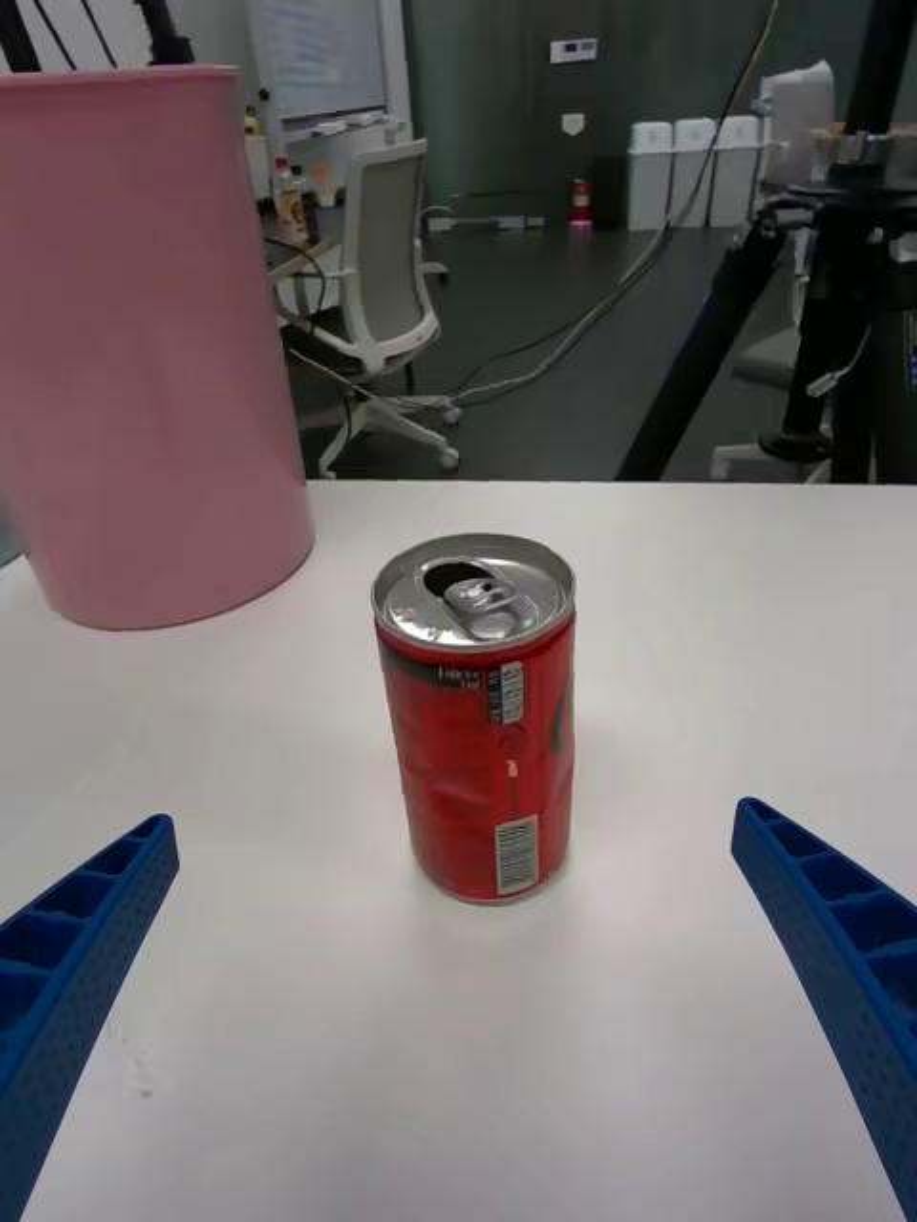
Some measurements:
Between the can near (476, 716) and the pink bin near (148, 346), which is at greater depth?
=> The pink bin.
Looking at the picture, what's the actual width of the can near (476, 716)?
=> About 5.0 cm.
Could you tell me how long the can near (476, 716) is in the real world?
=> About 11.2 cm.
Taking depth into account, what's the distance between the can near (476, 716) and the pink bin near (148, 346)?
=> About 21.6 cm.
